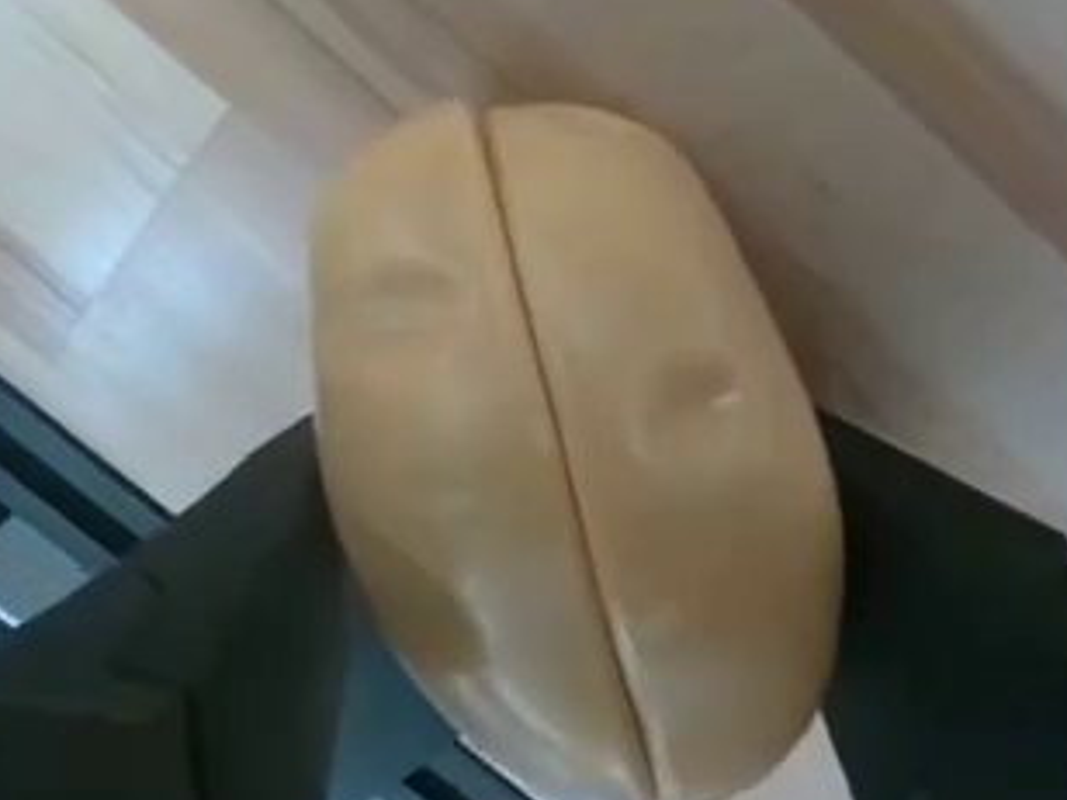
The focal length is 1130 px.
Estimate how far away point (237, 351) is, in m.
0.125
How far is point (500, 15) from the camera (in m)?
0.098
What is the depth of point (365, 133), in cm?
10.8
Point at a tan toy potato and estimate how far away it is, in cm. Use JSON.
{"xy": [573, 445], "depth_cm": 7.4}
